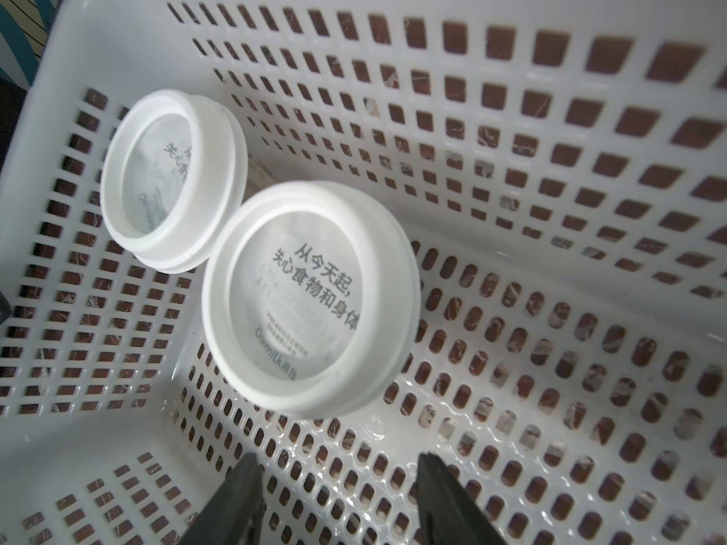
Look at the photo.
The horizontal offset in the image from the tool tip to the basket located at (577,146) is 6.4 centimeters to the right.
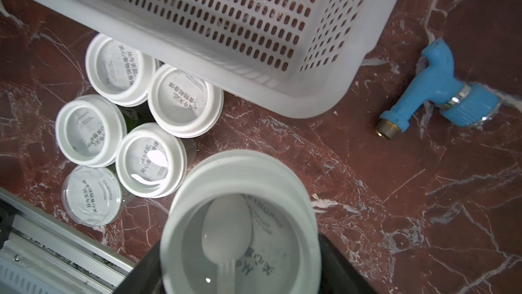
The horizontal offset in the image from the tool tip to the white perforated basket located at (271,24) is 3.1 centimeters to the right.
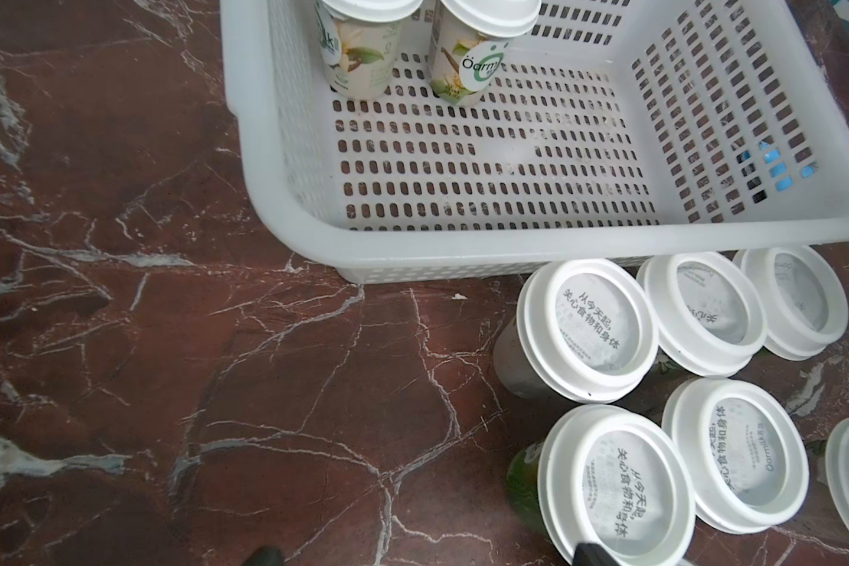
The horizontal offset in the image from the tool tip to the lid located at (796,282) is 23.8 centimeters to the right.
